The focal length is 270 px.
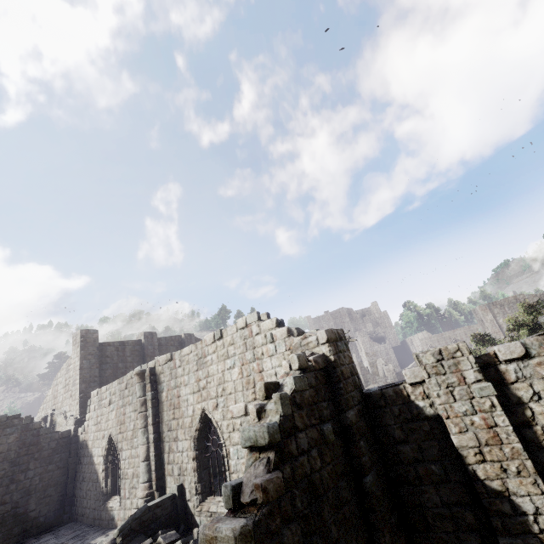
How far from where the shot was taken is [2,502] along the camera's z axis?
1476 centimetres

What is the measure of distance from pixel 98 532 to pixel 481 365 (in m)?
18.6

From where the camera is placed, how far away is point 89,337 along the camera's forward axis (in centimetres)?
2108

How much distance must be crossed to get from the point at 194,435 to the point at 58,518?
13368 millimetres

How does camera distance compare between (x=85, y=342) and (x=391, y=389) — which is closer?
(x=391, y=389)

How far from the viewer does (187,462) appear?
36.1ft

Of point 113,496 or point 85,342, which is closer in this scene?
point 113,496

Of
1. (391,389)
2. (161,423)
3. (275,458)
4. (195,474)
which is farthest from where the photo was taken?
(161,423)

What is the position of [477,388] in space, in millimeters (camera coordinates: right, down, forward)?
(5103, 2884, 6762)

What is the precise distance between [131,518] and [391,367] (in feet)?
156

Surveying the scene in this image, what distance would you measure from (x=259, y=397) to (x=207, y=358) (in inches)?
217

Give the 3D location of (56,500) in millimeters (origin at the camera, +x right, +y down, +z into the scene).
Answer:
(-12910, 13674, 16297)

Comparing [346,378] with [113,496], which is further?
[113,496]

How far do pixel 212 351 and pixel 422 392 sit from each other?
758cm

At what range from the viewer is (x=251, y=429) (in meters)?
5.48

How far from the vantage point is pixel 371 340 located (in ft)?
198

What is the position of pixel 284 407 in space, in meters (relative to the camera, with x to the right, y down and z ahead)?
(0.27, 2.92, 5.87)

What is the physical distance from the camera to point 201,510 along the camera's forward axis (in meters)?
9.95

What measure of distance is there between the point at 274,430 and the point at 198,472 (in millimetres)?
7565

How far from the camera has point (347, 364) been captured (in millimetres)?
8219

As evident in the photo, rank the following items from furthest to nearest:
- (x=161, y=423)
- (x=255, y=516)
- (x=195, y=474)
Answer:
(x=161, y=423), (x=195, y=474), (x=255, y=516)

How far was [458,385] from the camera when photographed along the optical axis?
6.95 m

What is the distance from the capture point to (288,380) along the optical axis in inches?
259
